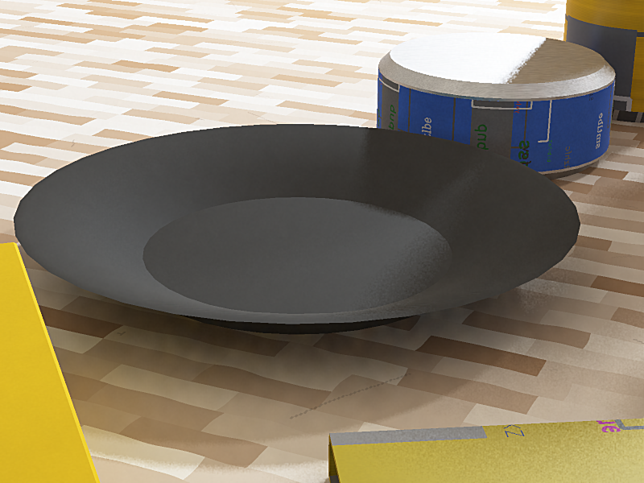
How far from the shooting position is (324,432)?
0.284 m

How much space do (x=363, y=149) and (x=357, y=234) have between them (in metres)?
0.052

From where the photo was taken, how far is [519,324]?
336 mm

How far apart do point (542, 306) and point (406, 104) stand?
4.71 inches

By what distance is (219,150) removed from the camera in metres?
0.425

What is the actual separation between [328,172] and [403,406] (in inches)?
5.51

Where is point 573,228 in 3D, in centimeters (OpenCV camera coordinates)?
(6.9, -0.4, 35.1)

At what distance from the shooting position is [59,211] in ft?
1.209

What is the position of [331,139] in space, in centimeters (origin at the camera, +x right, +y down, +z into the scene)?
(0.3, -3.4, 43.2)

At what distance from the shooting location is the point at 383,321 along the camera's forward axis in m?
0.330

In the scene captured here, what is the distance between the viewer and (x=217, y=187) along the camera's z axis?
411mm

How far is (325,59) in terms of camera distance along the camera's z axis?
0.602 m

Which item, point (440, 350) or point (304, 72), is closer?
point (440, 350)

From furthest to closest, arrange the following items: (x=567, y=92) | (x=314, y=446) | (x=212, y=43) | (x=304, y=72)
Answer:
(x=212, y=43), (x=304, y=72), (x=567, y=92), (x=314, y=446)

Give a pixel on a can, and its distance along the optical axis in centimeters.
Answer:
[502, 97], 42.5 centimeters

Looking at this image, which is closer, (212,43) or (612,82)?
(612,82)

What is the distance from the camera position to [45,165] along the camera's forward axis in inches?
17.85

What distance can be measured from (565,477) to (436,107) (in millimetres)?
208
